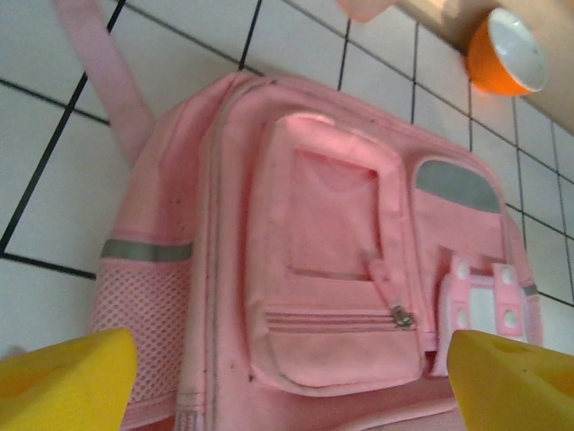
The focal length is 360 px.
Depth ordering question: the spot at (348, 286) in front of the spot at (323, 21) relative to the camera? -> yes
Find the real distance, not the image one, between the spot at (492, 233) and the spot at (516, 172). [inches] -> ~9.5 inches
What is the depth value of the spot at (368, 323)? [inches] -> ~7.7 inches
